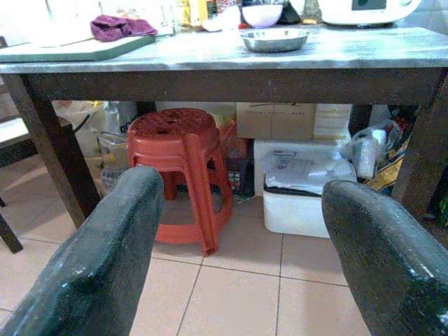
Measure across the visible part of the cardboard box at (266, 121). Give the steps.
True size ≈ 29.6 cm
Edge pixels: (237, 121), (313, 122)
Size in the image = √((313 − 237)² + (122 − 121)²) = 76 px
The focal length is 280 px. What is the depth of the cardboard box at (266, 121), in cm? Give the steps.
Depth = focal length × true size ÷ size in the image = 280 × 29.6 ÷ 76 = 109.1 cm
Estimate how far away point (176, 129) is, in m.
0.897
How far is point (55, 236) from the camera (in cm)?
116.8
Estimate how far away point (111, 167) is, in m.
1.185
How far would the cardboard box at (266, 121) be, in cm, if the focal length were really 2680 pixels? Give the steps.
Depth = focal length × true size ÷ size in the image = 2680 × 29.6 ÷ 76 = 1043.8 cm
